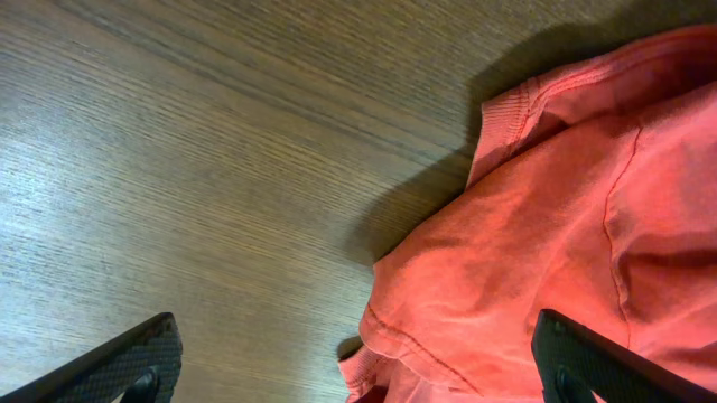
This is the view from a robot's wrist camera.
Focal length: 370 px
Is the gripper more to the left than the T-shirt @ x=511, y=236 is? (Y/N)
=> Y
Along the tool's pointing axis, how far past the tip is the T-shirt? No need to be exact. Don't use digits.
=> Eight centimetres
